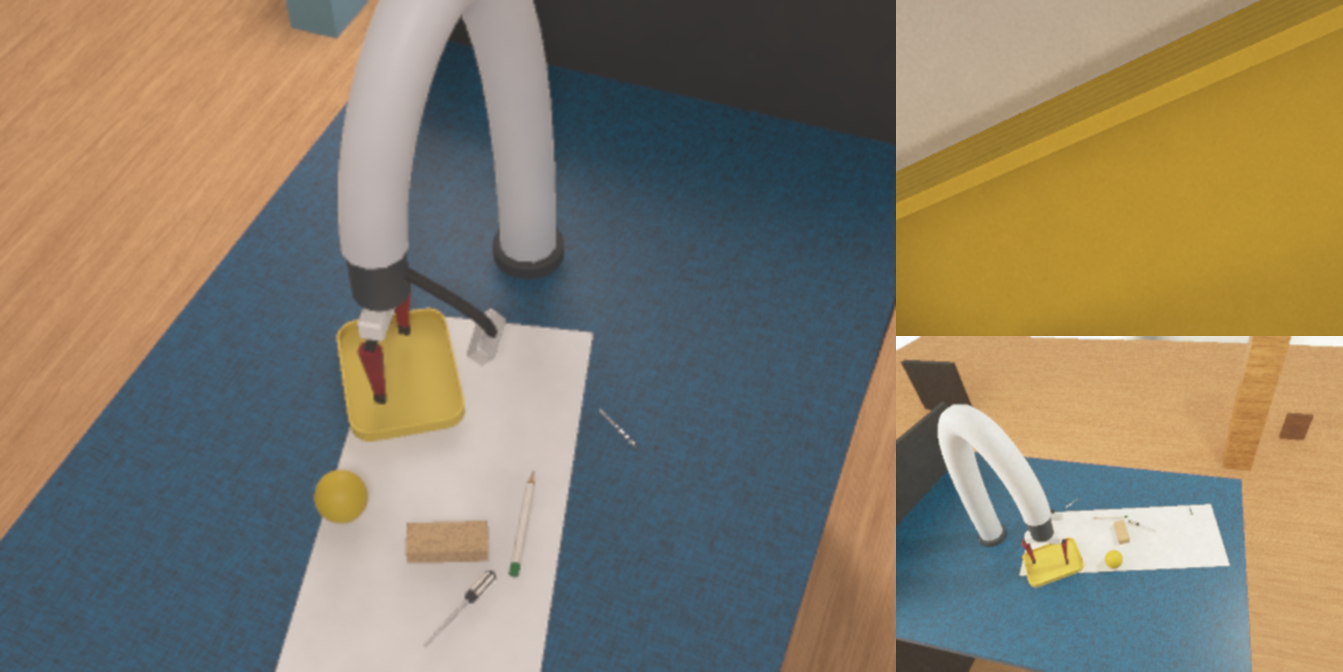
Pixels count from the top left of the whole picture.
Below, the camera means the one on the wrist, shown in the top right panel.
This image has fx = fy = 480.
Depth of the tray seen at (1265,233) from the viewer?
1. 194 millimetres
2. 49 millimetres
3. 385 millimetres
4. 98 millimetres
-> 4
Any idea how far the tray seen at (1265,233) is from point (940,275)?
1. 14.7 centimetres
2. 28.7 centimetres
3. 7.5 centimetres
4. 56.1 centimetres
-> 3
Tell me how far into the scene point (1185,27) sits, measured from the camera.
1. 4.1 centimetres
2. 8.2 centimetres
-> 2
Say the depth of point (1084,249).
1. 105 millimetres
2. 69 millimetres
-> 1
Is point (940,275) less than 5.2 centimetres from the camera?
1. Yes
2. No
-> 2
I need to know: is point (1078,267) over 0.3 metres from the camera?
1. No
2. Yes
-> 1
